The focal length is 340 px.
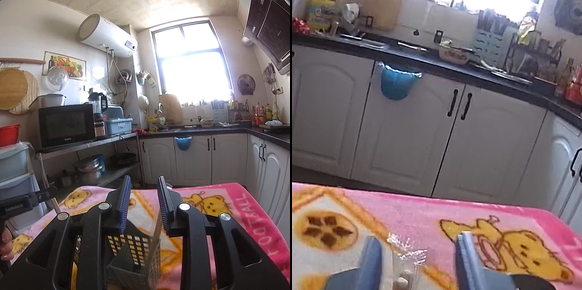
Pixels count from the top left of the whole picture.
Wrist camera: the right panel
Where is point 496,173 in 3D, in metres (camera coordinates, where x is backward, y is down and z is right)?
(-1.634, 0.140, 0.291)

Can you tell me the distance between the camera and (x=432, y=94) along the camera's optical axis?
1.488 meters

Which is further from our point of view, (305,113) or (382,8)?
(382,8)

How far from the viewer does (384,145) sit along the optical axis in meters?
1.558

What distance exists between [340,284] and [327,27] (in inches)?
70.73

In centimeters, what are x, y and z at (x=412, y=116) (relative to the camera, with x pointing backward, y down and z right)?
(-151.2, -13.2, -10.8)

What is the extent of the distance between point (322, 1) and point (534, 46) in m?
1.271

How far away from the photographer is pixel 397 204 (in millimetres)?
561

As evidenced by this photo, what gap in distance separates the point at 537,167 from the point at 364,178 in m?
0.829

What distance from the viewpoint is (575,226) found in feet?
3.657

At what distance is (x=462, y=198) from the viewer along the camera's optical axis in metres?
1.676

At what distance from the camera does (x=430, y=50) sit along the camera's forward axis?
191.8 cm

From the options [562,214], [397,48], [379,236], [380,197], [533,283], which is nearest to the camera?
[533,283]

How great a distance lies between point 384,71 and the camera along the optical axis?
135.0 centimetres

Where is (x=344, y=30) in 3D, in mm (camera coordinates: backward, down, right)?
(-1670, -616, -480)

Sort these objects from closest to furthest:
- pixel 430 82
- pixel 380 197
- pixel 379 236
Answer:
pixel 379 236, pixel 380 197, pixel 430 82

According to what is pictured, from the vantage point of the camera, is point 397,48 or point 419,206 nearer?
point 419,206

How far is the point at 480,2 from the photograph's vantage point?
77.75 inches

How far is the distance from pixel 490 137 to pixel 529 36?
752 millimetres

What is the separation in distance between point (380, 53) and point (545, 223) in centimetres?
104.9

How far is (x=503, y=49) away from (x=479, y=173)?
2.689 feet

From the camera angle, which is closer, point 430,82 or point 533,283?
point 533,283

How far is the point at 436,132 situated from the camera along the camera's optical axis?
1.546 meters
